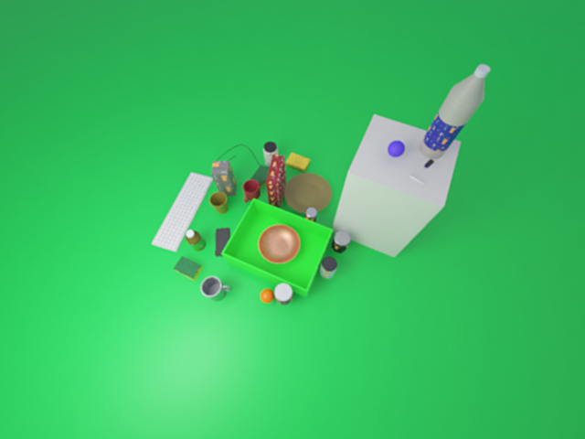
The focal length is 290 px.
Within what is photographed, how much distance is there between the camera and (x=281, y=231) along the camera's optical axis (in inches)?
54.90

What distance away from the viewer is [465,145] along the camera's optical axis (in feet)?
5.39

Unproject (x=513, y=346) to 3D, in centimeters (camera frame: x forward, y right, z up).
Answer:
(118.5, 90.9, -52.2)

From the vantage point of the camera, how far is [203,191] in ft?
4.93

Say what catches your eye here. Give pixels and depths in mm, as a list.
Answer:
- bottle (196,240): 1288 mm
- phone (221,240): 1391 mm
- ball (396,148): 950 mm
- cup (219,200): 1455 mm

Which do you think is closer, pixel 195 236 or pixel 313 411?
pixel 313 411

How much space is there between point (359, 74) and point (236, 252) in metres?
1.44

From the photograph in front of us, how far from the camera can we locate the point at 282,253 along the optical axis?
1360 millimetres

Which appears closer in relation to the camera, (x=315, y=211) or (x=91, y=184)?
(x=315, y=211)

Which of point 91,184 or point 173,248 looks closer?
point 173,248

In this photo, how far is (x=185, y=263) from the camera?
1311mm

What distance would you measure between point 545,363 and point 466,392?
35.6 cm

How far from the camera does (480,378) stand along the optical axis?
3.725 feet

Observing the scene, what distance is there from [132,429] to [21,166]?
150.4cm

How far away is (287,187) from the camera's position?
1508mm

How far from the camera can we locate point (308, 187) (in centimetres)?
152.5

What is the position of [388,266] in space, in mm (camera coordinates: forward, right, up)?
(1336, 448, -219)

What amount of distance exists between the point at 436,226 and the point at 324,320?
0.73 metres
